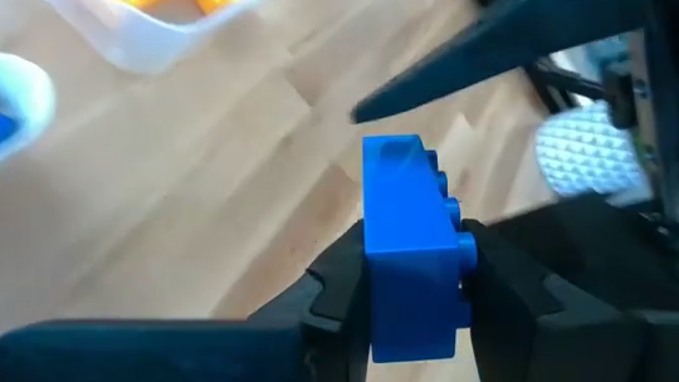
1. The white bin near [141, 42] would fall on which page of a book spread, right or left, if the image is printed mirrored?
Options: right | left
right
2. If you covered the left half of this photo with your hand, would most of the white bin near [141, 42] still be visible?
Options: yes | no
no
